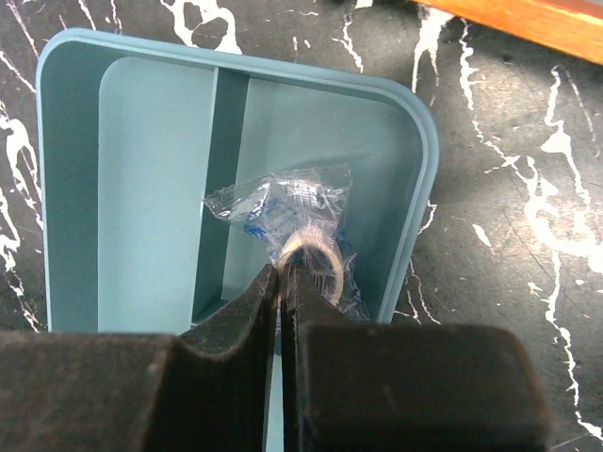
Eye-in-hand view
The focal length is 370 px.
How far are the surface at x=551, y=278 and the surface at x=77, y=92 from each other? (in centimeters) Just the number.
20.6

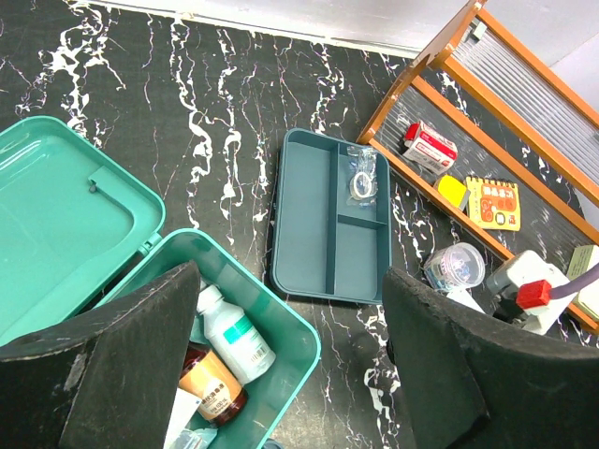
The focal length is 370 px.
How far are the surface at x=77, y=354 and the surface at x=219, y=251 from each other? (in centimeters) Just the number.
22.8

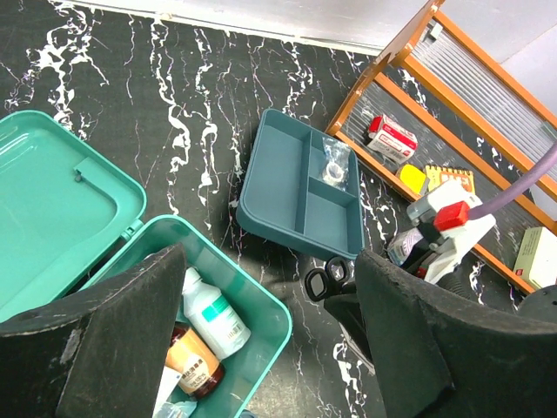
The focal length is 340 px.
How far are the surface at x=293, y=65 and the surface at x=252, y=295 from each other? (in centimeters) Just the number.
40.4

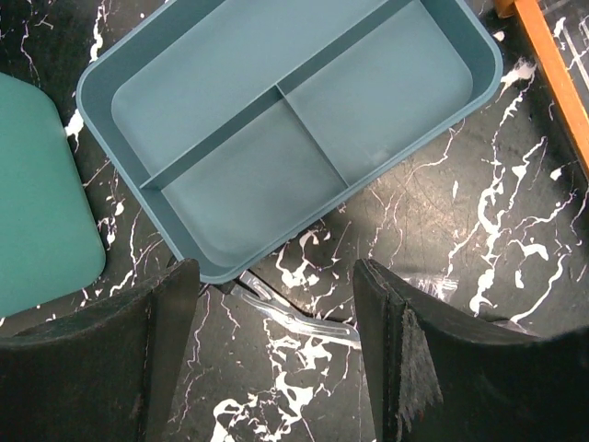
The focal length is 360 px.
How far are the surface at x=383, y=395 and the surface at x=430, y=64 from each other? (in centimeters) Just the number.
19.6

